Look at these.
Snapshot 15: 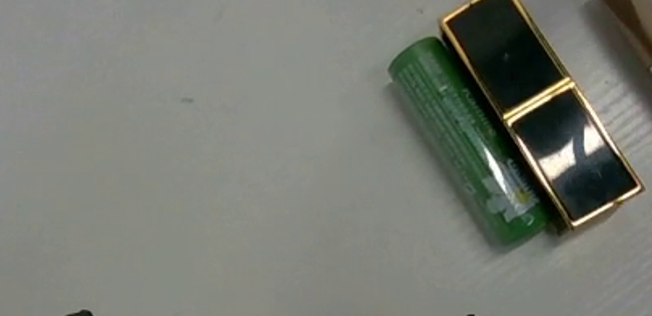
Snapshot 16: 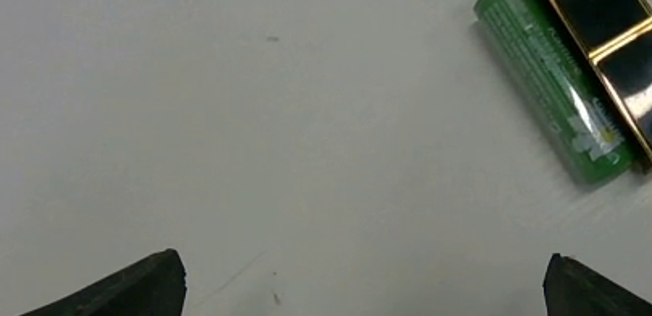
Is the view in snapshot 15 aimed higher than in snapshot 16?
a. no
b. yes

b. yes

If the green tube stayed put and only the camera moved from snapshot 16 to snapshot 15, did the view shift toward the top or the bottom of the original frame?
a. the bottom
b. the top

b. the top

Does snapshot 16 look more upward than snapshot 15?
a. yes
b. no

b. no

